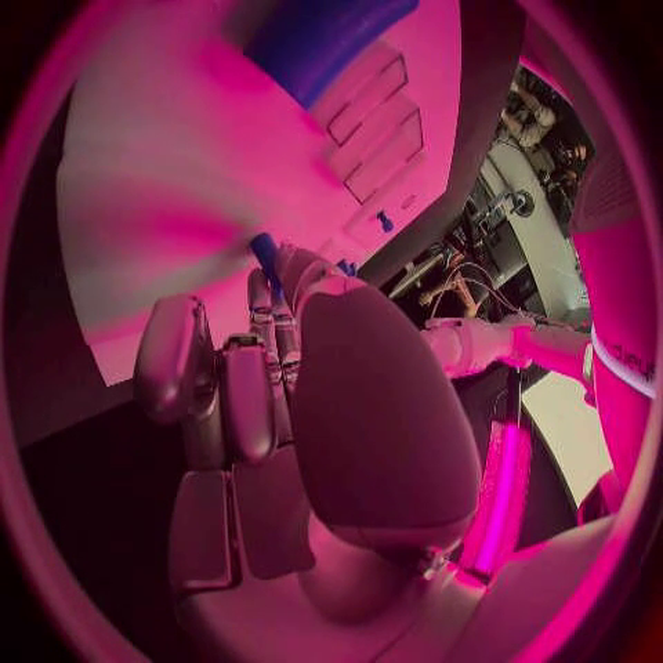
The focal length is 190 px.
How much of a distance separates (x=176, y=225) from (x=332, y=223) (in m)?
0.138

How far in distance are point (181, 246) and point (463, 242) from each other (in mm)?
782

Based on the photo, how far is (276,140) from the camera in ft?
0.256

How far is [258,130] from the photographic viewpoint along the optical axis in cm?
6.8

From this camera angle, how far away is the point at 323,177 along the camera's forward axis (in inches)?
4.68

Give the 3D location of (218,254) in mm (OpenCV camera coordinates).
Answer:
(-76, -43, 114)

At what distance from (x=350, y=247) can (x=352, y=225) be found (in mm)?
46

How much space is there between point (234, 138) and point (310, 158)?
5.1 cm

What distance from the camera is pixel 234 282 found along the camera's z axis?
0.502ft

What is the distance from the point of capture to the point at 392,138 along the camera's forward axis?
9.4cm

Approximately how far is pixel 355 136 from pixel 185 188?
0.097 m

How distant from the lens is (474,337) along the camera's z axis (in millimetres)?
331

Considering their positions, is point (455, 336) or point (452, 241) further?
point (452, 241)

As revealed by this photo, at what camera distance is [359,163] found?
0.102 m

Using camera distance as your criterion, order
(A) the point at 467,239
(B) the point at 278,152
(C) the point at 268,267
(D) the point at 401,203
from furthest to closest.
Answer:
1. (A) the point at 467,239
2. (D) the point at 401,203
3. (C) the point at 268,267
4. (B) the point at 278,152

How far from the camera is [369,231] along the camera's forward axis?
22.8cm

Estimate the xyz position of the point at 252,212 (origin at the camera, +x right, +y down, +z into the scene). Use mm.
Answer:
(-48, -62, 106)

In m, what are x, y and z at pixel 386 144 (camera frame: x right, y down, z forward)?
(0.040, -0.101, 0.097)

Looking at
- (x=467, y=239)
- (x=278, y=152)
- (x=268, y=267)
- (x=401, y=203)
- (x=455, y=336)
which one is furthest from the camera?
(x=467, y=239)

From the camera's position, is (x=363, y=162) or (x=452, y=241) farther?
(x=452, y=241)

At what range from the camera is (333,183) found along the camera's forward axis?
129 millimetres

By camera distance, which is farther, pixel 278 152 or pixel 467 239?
pixel 467 239

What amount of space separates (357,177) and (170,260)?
0.420 feet
